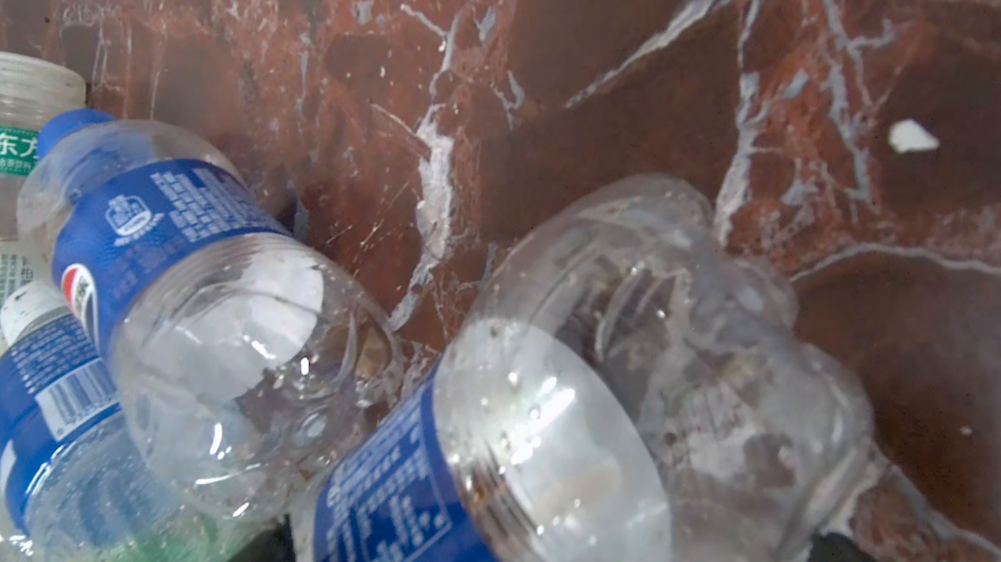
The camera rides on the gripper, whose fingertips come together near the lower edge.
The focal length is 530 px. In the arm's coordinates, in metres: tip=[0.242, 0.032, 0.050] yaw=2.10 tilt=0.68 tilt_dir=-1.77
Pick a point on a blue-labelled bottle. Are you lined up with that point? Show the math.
Blue-labelled bottle: pixel (128, 549)
Where the gripper would land if it went straight down: (536, 557)
Gap right in the picture ≈ -0.113 m
Gap up in the picture ≈ -0.023 m
Picture right, in the arm's axes = (cos(yaw), sin(yaw)) = (cos(2.10), sin(2.10)) = (-0.505, 0.863)
Picture up, in the arm's axes = (-sin(yaw), cos(yaw)) = (-0.863, -0.505)
Move = gap right × picture right + gap up × picture up = -0.113 × (-0.505, 0.863) + (-0.023) × (-0.863, -0.505) = (0.077, -0.086) m
Goal = tip + move = (0.242, 0.032) + (0.077, -0.086) = (0.319, -0.054) m
Distance to move = √(0.077² + (-0.086)²) = 0.115 m
Lined up (within 0.02 m)? 0.115 ≥ 0.02, so no
